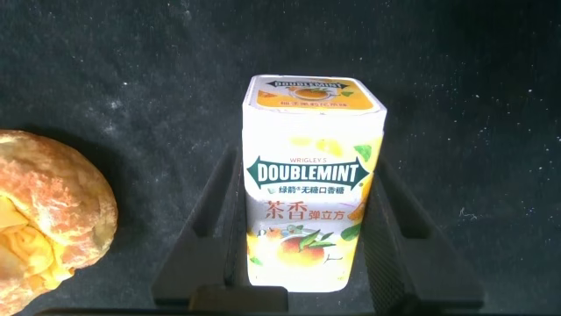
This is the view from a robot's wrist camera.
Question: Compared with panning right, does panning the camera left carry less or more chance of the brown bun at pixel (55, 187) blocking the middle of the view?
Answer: More.

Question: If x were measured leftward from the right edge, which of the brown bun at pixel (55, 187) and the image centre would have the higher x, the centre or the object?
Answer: The object.

